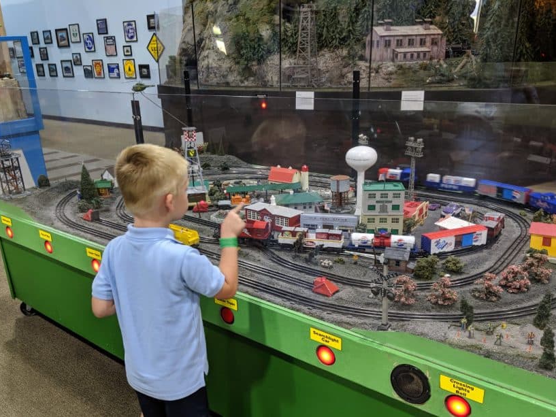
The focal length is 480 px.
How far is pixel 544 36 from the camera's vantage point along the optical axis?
159 inches

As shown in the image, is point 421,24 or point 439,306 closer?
point 439,306

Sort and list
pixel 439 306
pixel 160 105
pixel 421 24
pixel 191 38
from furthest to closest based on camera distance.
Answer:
pixel 191 38 → pixel 421 24 → pixel 160 105 → pixel 439 306

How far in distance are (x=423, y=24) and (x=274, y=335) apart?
11.3 ft

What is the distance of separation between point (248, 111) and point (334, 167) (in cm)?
57

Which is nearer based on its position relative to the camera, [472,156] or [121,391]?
[472,156]

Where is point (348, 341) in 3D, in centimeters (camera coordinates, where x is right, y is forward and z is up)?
(22, 148, -41)

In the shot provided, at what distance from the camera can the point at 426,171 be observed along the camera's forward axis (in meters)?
2.20

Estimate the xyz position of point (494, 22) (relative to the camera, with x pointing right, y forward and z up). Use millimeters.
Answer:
(1834, 4077, 1575)

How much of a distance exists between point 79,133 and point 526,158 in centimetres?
236

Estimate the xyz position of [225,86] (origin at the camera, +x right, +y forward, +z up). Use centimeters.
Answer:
(-57, 517, 132)

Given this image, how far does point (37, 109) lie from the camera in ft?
9.42

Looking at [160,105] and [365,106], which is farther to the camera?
[160,105]

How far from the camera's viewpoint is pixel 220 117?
8.65 feet

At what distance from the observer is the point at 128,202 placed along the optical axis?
52.1 inches

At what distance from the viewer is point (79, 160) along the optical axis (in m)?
2.76

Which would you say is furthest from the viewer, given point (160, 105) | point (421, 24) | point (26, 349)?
point (421, 24)

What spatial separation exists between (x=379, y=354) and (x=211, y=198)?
1.24m

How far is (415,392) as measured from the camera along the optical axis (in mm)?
1403

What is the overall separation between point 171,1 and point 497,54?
16.6ft

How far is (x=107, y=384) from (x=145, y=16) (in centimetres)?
731

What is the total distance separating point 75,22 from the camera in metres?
9.69

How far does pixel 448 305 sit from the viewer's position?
148 centimetres
